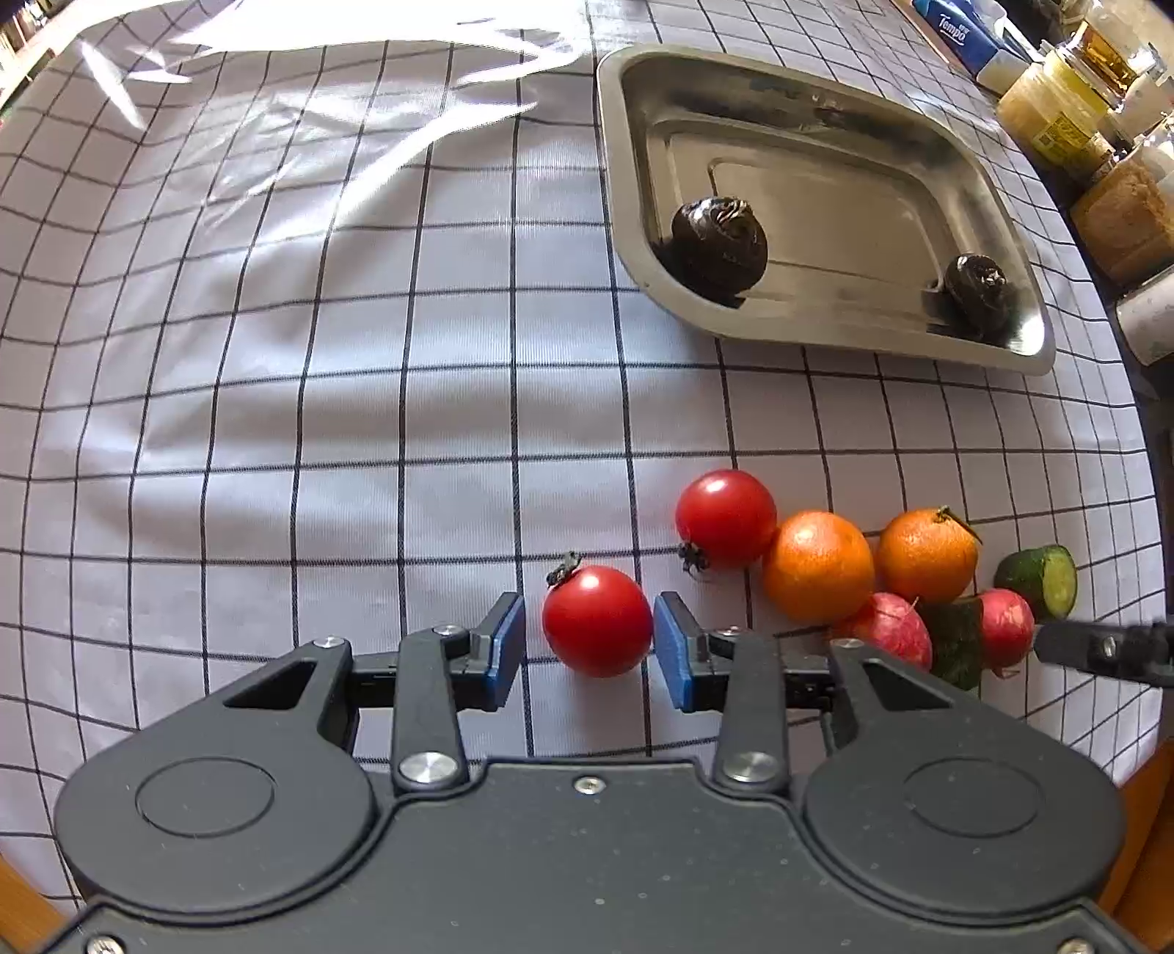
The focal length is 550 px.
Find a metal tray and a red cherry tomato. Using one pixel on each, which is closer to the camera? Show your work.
Metal tray: pixel (866, 197), depth ≈ 25.6 cm
Red cherry tomato: pixel (727, 518), depth ≈ 17.2 cm
Depths: 17.2 < 25.6
Closer: red cherry tomato
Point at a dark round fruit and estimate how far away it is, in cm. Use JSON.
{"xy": [719, 240], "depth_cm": 20.1}
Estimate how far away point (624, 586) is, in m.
0.155
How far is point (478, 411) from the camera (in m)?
0.196
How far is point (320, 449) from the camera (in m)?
0.184
